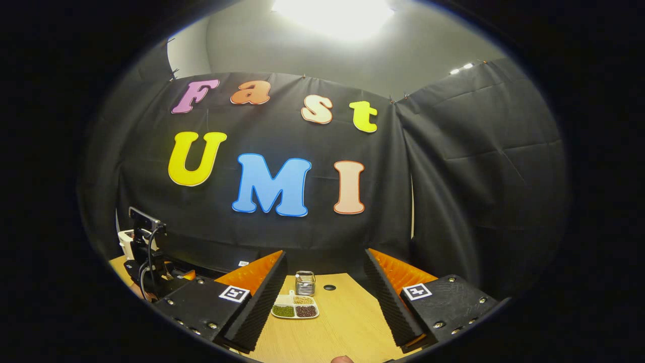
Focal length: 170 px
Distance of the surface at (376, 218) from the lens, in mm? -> It's 798 mm away.
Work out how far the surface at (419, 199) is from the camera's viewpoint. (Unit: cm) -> The depth is 78.5 cm.
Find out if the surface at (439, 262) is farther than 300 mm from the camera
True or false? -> true
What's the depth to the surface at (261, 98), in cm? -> Somewhere near 73.0 cm.
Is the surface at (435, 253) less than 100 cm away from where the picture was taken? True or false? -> true
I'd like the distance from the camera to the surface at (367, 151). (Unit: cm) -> It's about 85.5 cm away.
